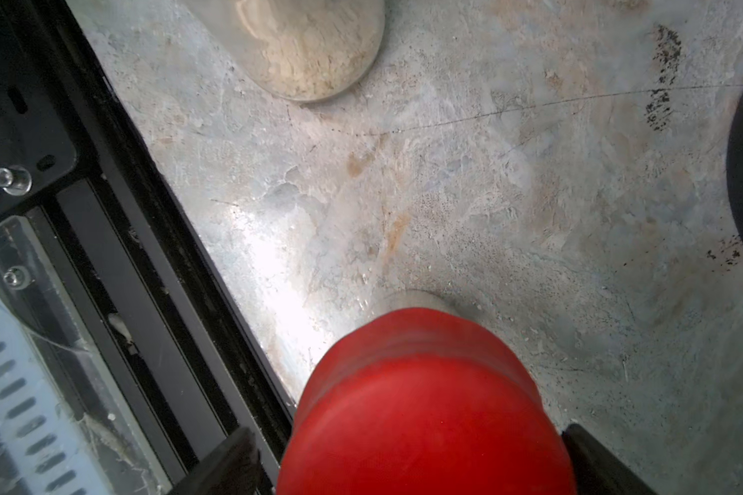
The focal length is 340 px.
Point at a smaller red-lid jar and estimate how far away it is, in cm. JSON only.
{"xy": [421, 434], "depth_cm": 6.6}
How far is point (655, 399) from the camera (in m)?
0.20
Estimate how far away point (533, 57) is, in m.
0.20
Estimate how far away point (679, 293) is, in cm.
19.8
